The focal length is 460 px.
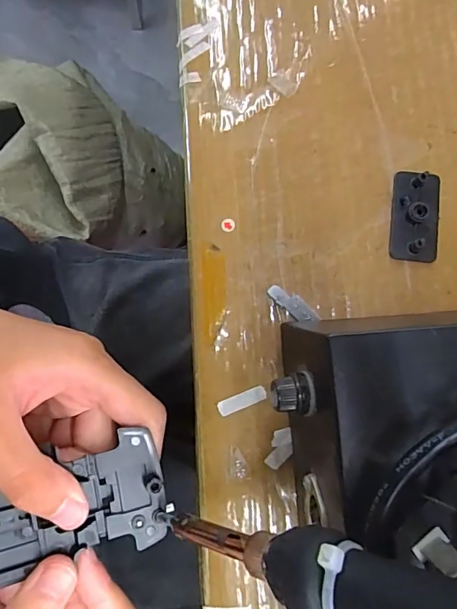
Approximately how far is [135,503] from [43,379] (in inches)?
2.42

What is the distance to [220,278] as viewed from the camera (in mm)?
203

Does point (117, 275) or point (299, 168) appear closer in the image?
point (299, 168)

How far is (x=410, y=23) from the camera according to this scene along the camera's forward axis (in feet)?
0.73

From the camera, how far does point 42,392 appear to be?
0.17 meters

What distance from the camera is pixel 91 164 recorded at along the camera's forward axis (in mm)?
706

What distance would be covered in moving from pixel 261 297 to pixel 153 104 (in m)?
1.05

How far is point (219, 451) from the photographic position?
190mm

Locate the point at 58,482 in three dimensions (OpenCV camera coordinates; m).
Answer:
(-0.060, 0.063, 0.165)

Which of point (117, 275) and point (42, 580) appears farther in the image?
point (117, 275)

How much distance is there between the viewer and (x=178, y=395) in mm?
426

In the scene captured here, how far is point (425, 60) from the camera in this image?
0.721 ft

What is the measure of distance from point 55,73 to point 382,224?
2.343 feet

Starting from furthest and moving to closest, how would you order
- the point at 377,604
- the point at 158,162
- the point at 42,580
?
the point at 158,162 → the point at 42,580 → the point at 377,604

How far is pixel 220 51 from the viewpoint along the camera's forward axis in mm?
221

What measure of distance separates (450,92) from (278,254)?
0.371ft

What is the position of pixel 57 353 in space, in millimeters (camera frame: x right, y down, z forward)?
(-65, 18, 174)

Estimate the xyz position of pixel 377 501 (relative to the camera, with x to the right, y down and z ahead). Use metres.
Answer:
(0.040, 0.053, 0.124)

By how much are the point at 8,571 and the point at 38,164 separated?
0.64m

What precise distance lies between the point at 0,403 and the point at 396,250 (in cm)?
16.9

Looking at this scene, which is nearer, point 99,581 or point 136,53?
point 99,581

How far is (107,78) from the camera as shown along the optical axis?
1123 mm

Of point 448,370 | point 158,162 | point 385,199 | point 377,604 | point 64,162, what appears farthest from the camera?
point 158,162
